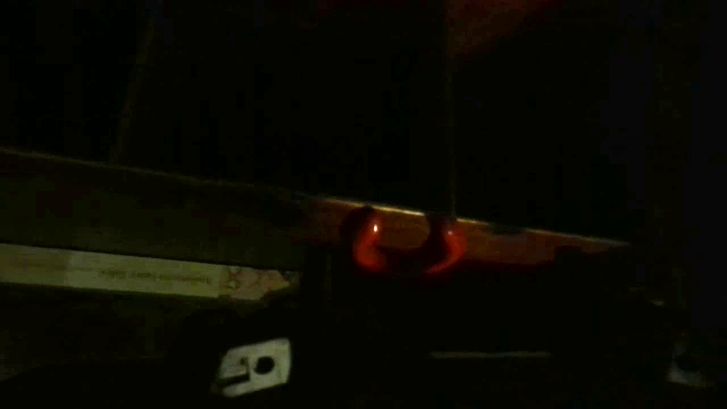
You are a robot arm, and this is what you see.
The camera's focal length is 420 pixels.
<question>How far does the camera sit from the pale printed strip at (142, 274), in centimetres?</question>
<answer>roughly 23.1 cm</answer>
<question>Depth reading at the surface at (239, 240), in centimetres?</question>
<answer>roughly 19.6 cm</answer>
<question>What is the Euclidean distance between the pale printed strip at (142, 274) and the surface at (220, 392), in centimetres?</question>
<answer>roughly 17.7 cm</answer>
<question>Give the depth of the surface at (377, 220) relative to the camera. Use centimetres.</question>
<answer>roughly 15.9 cm</answer>
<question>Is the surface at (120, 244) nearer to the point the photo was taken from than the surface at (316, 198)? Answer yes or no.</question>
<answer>no</answer>
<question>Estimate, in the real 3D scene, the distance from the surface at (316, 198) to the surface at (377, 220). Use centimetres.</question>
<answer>roughly 2.5 cm</answer>
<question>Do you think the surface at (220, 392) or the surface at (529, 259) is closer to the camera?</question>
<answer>the surface at (220, 392)</answer>
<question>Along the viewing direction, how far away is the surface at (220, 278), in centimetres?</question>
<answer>roughly 24.1 cm</answer>
